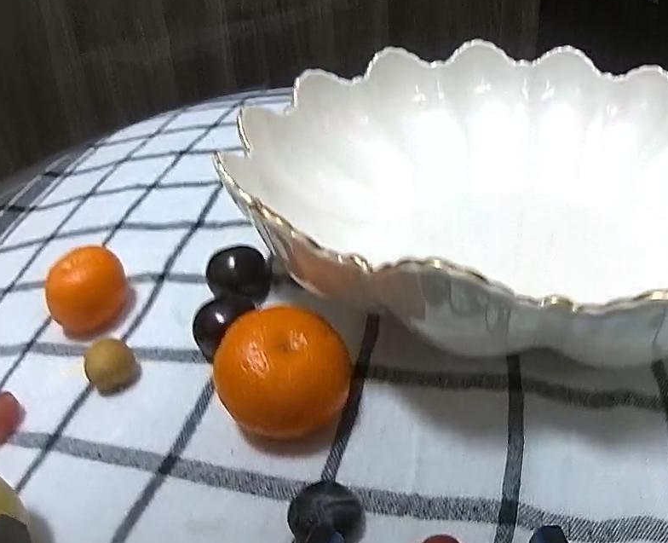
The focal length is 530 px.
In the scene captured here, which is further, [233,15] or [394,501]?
[233,15]

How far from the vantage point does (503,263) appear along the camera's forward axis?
23.1cm

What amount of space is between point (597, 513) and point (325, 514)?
8.3 centimetres

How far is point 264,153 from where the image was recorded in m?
0.258

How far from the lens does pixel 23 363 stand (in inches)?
9.32

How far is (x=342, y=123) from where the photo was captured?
1.033 feet

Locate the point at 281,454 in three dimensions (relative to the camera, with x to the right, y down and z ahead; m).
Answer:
(-0.019, 0.062, 0.172)

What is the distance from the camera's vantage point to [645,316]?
11.8 cm

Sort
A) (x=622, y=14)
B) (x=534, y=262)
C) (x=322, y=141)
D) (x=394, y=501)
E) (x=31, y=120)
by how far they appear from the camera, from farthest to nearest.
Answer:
(x=31, y=120), (x=622, y=14), (x=322, y=141), (x=534, y=262), (x=394, y=501)

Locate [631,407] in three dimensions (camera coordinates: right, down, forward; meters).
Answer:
(0.106, 0.045, 0.161)

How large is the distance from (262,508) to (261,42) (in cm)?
65.6

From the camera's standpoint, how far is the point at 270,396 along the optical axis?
16.0 centimetres

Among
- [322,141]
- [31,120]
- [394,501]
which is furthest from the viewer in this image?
[31,120]

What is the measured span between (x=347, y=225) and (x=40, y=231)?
0.794 ft

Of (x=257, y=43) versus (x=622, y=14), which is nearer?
(x=622, y=14)

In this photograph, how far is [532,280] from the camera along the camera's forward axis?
8.58 inches

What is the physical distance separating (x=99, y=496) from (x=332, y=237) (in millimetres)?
152

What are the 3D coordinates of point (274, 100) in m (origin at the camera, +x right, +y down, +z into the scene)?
(-0.060, -0.164, 0.481)

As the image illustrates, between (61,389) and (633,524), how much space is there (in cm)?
23.9

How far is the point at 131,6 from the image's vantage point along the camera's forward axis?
0.589 m

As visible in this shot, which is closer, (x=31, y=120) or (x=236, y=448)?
(x=236, y=448)

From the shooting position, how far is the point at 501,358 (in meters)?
0.192

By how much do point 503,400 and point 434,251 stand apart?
90 millimetres
